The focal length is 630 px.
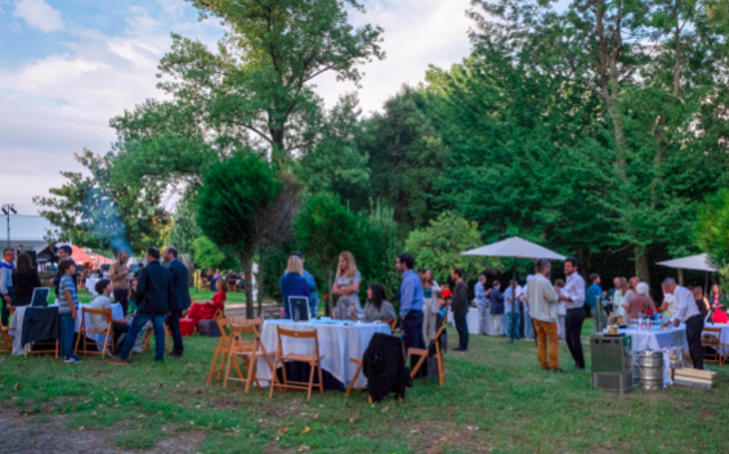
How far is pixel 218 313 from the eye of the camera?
1314 centimetres

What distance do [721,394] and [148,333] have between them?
8.19 m

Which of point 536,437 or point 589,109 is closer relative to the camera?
point 536,437

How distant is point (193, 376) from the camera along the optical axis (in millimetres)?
8081

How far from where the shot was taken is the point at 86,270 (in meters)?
33.0

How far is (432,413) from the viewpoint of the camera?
6354 mm

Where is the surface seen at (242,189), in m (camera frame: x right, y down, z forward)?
(-2.72, -0.83, 14.14)

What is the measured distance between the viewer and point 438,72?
128ft

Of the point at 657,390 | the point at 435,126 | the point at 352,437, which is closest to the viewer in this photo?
the point at 352,437

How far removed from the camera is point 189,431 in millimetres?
5485

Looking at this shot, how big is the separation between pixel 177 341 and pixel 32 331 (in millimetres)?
1982

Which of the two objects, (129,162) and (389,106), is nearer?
(129,162)

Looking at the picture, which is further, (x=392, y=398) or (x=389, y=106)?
(x=389, y=106)

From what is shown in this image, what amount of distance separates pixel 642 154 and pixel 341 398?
18760 mm

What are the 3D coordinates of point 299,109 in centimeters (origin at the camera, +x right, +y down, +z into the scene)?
(-253, -456, 2458)

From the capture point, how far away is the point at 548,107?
2528cm

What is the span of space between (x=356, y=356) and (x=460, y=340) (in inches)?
206

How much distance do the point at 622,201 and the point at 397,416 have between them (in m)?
18.5

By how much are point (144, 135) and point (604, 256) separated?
19.3 m

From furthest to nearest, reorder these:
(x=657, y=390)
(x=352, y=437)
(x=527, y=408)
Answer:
(x=657, y=390) → (x=527, y=408) → (x=352, y=437)

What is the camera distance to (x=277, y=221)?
1470cm

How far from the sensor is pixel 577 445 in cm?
522

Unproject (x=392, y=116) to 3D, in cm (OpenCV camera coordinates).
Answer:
(136, -545, 3109)
